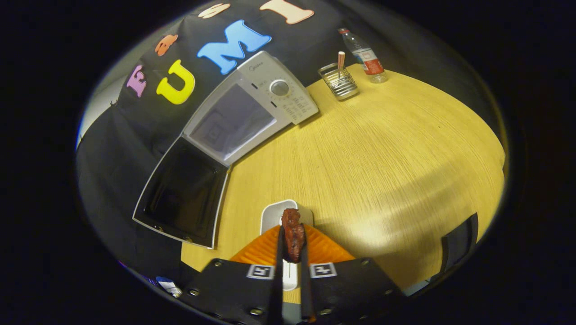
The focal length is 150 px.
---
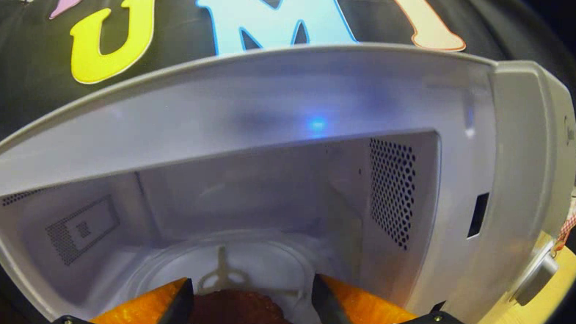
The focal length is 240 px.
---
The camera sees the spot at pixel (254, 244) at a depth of 25.9 cm.
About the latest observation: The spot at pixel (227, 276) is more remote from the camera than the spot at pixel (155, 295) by 11.5 cm.
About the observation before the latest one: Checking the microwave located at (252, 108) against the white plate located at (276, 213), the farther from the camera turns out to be the microwave.
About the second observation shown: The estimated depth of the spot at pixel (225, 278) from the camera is 20.7 cm.
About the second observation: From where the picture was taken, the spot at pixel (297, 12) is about 43.4 cm away.
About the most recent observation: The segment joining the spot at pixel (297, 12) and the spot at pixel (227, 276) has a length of 56.7 cm.
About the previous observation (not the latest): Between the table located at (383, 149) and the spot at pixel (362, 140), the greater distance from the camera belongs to the spot at pixel (362, 140).
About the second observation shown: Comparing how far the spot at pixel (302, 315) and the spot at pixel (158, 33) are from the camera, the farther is the spot at pixel (158, 33).
